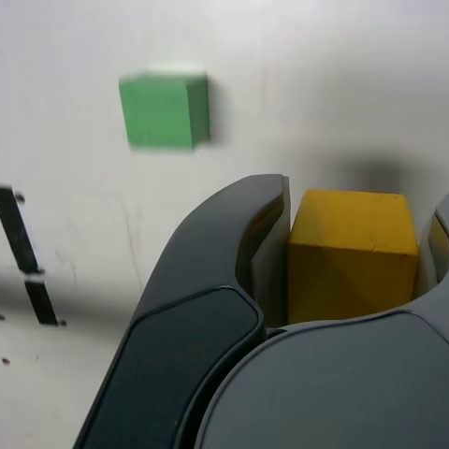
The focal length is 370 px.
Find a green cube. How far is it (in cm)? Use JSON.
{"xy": [166, 109], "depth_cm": 20.9}
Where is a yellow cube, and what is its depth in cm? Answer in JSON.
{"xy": [354, 254], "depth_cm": 11.0}
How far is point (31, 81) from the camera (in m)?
0.248
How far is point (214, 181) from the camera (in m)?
0.272
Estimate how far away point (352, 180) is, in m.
0.260
